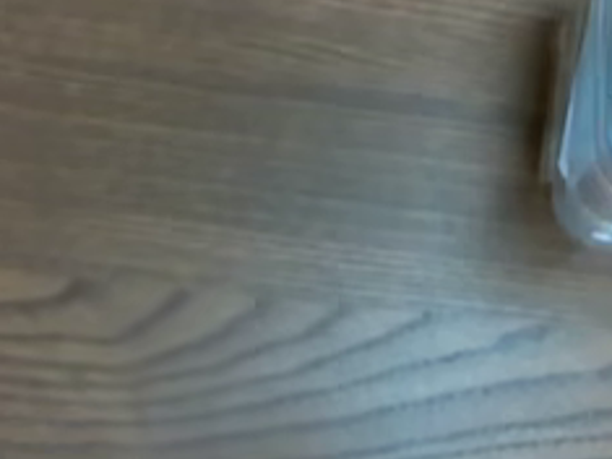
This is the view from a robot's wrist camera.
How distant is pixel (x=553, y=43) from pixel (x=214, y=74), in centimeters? 14.5 centimetres
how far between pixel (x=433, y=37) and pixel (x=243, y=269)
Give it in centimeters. 12.8 centimetres
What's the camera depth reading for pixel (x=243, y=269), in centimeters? 33.2 centimetres
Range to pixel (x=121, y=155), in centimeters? 34.4 centimetres
